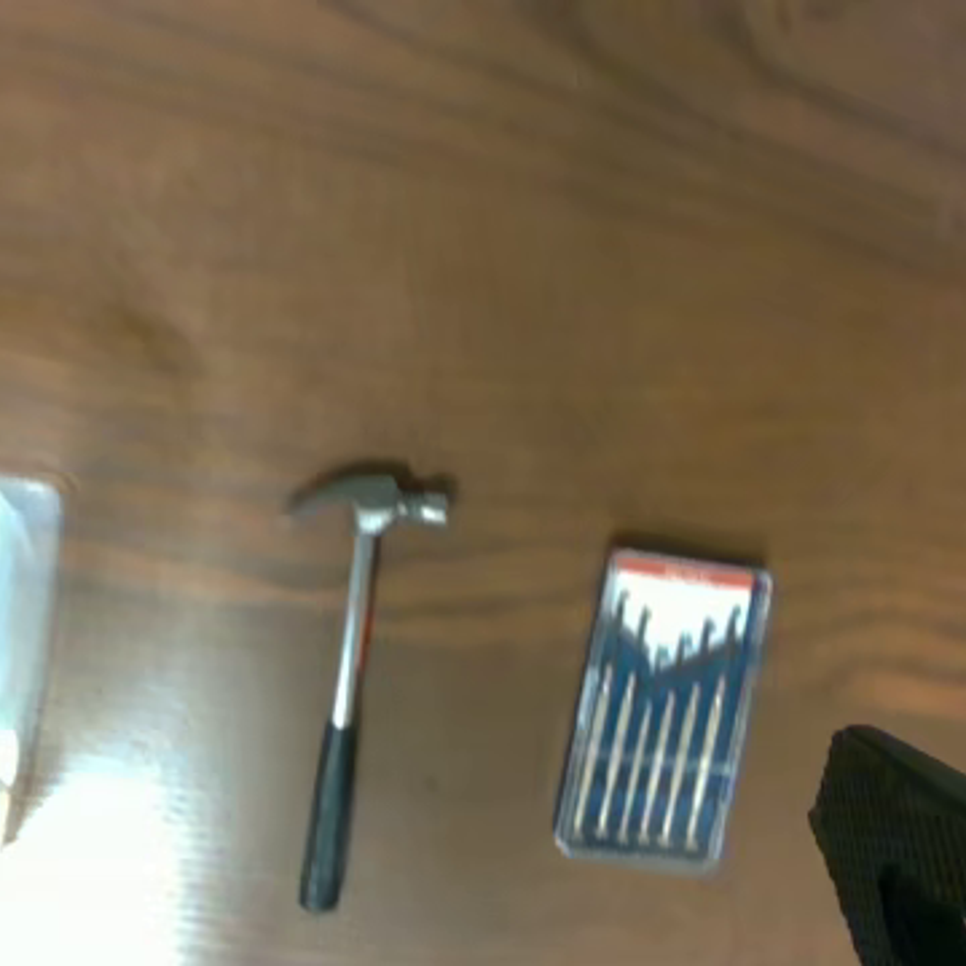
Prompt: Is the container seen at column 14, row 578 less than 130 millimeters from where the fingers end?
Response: no

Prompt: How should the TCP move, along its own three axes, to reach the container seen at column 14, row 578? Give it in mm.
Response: 155 millimeters left, 111 millimeters down and 230 millimeters forward

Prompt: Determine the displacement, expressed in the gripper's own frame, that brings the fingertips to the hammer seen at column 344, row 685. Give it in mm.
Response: 22 millimeters left, 158 millimeters down and 224 millimeters forward

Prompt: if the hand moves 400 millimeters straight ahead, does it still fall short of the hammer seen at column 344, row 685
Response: no

